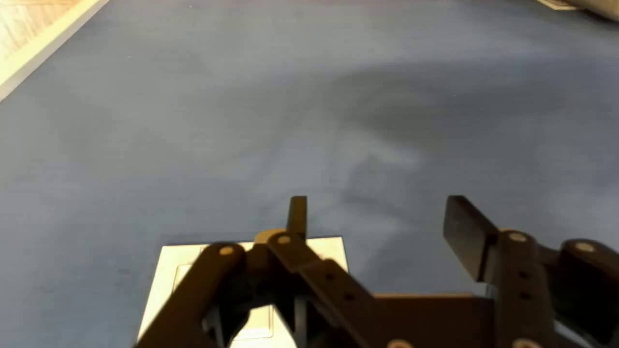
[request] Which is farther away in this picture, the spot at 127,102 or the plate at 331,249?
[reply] I'd go with the spot at 127,102.
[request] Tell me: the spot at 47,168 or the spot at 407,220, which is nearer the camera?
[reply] That's the spot at 407,220.
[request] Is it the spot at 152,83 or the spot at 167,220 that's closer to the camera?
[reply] the spot at 167,220
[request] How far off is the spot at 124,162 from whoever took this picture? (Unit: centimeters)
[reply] The camera is 41.5cm from the spot at 124,162.
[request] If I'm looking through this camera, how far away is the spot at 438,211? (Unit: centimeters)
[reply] 34.6cm.
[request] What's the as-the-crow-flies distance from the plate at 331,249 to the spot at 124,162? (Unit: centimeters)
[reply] Approximately 27.1cm.
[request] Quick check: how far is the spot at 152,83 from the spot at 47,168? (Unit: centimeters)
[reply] Close to 21.3cm.
